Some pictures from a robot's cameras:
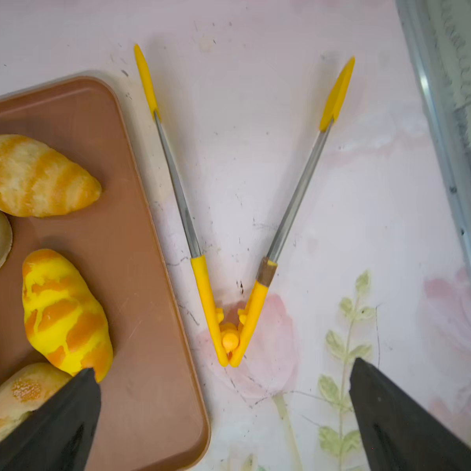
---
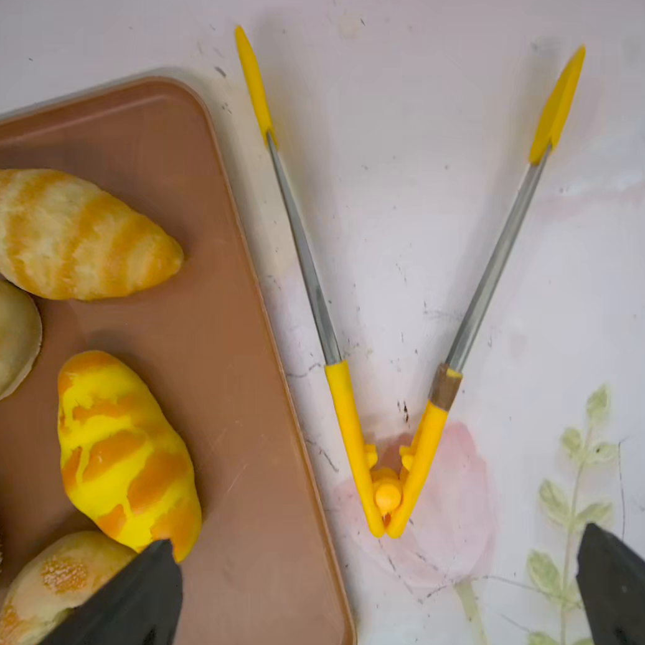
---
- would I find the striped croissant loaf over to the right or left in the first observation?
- Left.
